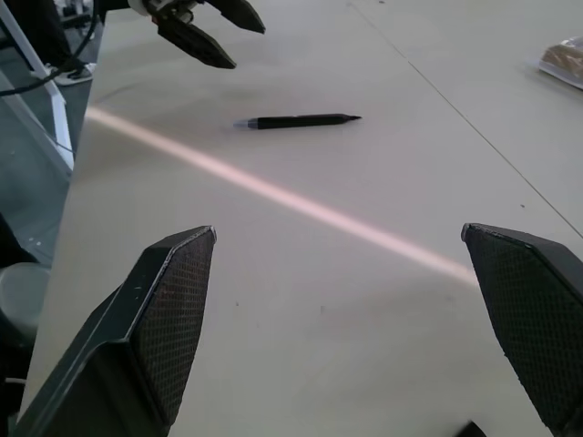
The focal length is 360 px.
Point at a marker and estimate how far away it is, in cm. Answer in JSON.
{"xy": [324, 118], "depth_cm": 36.2}
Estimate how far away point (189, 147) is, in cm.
35.7
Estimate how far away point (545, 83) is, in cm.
40.4
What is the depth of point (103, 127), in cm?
38.7
